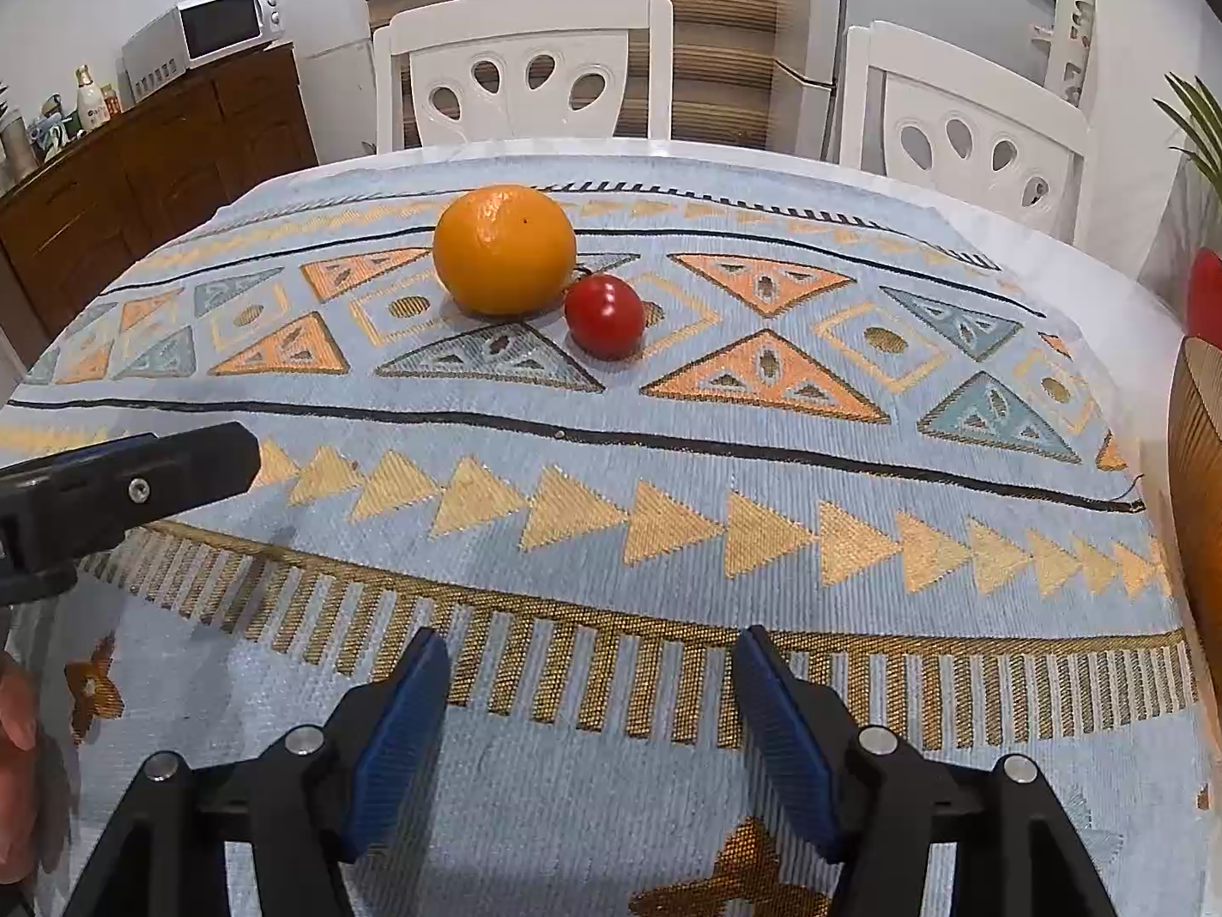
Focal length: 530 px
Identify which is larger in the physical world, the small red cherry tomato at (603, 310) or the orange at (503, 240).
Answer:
orange
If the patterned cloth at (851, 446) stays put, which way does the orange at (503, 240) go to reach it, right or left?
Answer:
right
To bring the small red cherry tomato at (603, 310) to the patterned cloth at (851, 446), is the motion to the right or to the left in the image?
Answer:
right
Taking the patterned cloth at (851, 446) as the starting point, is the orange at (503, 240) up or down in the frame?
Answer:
up
